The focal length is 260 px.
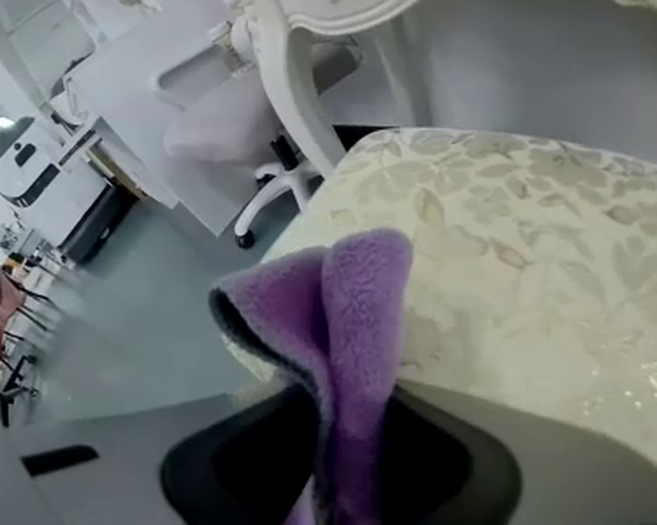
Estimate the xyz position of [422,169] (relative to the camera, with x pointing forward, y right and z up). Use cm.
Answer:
(17.7, 6.7, 6.7)

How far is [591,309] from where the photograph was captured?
90 millimetres

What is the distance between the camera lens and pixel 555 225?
116 millimetres

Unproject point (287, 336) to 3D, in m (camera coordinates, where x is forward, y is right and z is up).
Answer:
(0.087, -0.014, -0.025)

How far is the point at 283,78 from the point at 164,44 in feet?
2.165

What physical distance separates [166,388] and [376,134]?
1.036m

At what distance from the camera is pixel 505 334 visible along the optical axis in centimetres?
10.3

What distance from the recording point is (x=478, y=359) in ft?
0.340

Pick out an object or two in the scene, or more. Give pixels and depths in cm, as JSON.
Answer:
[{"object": "seat", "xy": [568, 283], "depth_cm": 10.0}, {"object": "cloth", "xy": [348, 336], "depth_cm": 8.6}]

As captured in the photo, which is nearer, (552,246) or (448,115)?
(552,246)

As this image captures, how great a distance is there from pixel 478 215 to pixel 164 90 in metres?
0.941

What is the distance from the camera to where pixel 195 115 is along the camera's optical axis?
1.971ft

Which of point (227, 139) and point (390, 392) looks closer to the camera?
point (390, 392)

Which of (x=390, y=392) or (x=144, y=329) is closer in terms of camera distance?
(x=390, y=392)

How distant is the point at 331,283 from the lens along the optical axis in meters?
0.093

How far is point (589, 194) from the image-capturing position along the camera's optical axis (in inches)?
4.51

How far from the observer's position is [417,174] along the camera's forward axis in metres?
0.176

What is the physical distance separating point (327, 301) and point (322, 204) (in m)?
0.121
